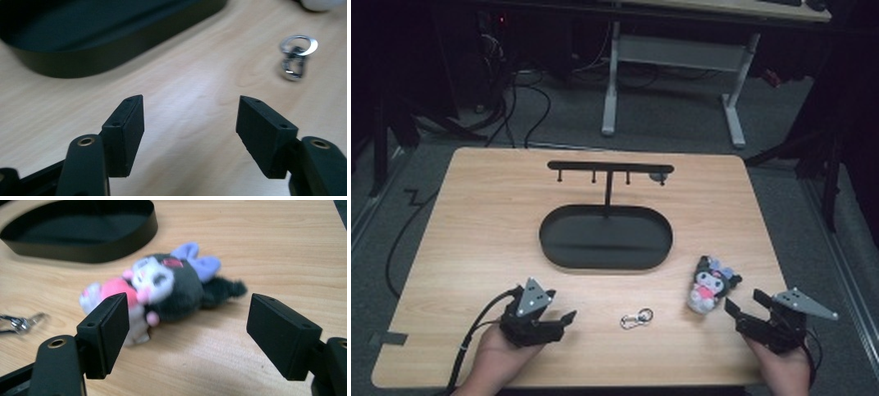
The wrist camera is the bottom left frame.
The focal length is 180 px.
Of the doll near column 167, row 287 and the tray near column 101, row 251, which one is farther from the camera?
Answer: tray
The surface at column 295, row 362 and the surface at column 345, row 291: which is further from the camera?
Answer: surface at column 345, row 291
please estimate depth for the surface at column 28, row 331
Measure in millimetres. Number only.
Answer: 191
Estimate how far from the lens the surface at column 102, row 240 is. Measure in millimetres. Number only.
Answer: 289
